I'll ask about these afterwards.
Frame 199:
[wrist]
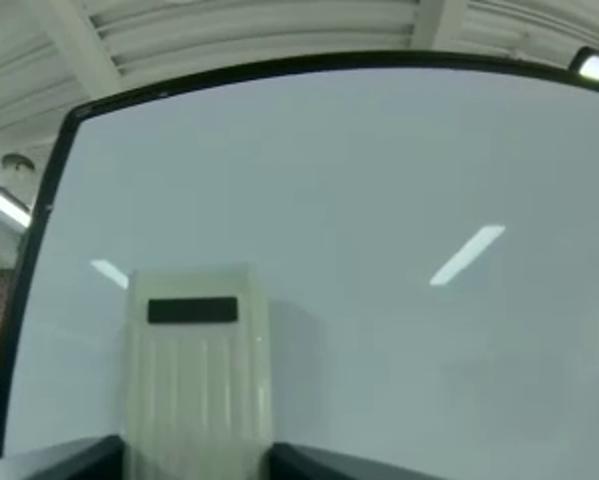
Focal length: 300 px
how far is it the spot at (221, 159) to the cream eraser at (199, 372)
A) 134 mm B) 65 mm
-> A) 134 mm
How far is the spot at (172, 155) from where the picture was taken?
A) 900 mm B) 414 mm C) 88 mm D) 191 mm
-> D) 191 mm
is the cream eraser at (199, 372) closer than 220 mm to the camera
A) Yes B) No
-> A) Yes
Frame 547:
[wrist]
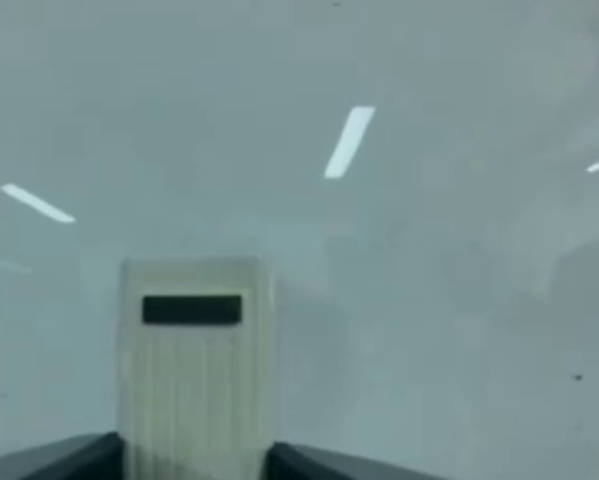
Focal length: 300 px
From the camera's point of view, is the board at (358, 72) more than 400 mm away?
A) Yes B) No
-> B) No
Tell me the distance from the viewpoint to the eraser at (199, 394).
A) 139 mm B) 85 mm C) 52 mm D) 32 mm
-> B) 85 mm
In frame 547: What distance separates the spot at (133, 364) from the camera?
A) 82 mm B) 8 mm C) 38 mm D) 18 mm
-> A) 82 mm
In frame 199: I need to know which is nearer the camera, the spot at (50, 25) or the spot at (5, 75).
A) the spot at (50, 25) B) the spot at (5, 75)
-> A) the spot at (50, 25)
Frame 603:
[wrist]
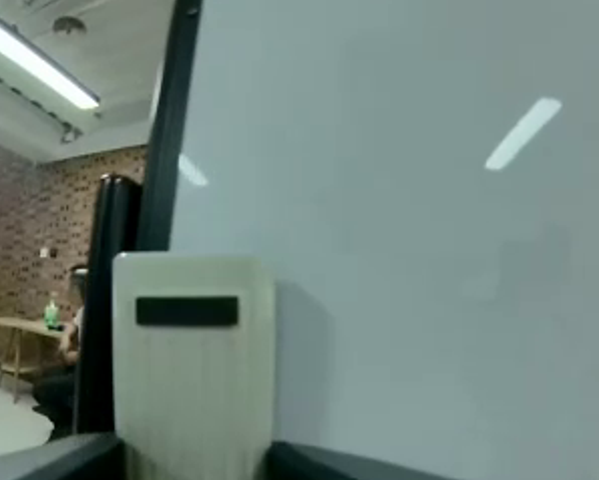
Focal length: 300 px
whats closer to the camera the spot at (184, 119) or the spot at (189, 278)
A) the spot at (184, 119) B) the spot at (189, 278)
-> B) the spot at (189, 278)
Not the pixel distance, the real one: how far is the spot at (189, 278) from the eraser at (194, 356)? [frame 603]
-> 25 mm
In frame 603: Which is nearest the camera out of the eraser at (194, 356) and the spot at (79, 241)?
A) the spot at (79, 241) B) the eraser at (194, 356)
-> B) the eraser at (194, 356)
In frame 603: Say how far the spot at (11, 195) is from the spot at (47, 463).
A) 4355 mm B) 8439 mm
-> A) 4355 mm
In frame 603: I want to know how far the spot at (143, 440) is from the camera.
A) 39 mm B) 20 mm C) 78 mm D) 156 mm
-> C) 78 mm
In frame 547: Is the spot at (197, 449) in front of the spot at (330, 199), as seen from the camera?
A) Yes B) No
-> A) Yes
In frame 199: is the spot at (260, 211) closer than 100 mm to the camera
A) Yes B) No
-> B) No
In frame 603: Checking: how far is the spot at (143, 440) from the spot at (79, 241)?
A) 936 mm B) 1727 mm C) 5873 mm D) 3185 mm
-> D) 3185 mm
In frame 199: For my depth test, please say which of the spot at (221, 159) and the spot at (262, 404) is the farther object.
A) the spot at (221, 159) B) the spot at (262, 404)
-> A) the spot at (221, 159)
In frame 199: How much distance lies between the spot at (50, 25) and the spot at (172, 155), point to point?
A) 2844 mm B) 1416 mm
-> B) 1416 mm
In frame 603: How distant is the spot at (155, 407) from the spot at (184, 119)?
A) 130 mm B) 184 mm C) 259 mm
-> A) 130 mm
